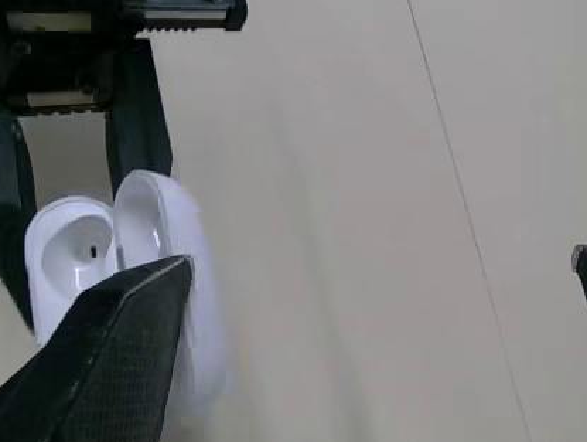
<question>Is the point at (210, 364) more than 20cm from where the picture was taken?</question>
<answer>no</answer>
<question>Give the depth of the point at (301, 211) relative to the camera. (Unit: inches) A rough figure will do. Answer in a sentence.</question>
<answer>In this image, the depth of the point at (301, 211) is roughly 12in.</answer>
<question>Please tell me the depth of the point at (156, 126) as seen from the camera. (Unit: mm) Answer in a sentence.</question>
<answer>The point at (156, 126) appears at a camera distance of 157mm.</answer>
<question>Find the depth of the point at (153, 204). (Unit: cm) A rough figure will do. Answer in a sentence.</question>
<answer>The z-distance from the camera to the point at (153, 204) is 12cm.</answer>
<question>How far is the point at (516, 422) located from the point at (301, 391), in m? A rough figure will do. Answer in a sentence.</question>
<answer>The real-world distance between the point at (516, 422) and the point at (301, 391) is approximately 0.12m.</answer>
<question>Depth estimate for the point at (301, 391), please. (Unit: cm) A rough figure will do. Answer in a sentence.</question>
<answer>The point at (301, 391) appears at a camera distance of 26cm.</answer>
